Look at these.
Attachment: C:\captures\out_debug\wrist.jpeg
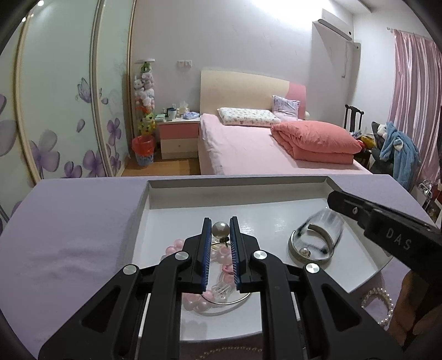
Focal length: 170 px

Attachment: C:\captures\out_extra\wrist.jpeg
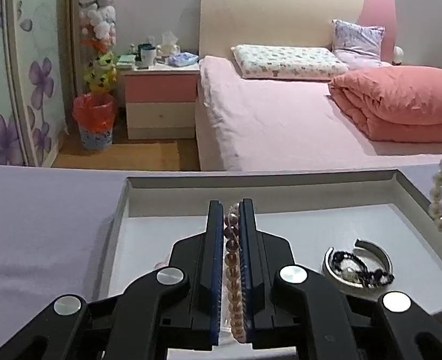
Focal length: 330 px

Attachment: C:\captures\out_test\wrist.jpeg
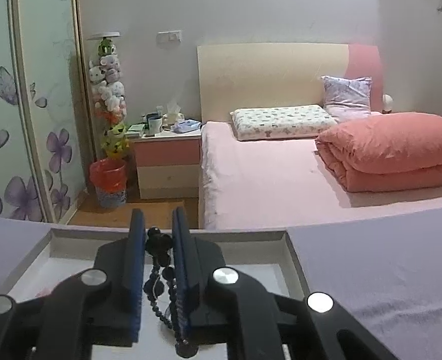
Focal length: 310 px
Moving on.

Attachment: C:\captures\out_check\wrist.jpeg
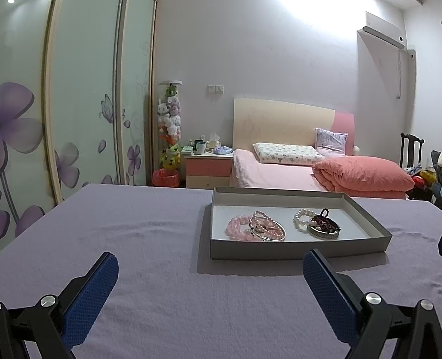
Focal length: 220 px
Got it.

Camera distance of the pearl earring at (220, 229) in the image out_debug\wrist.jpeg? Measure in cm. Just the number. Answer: 12.0
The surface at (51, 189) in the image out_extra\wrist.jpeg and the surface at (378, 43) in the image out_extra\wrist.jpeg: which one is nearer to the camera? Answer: surface at (51, 189) in the image out_extra\wrist.jpeg
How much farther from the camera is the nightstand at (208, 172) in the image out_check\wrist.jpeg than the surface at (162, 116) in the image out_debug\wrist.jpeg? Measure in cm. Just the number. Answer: 43.6
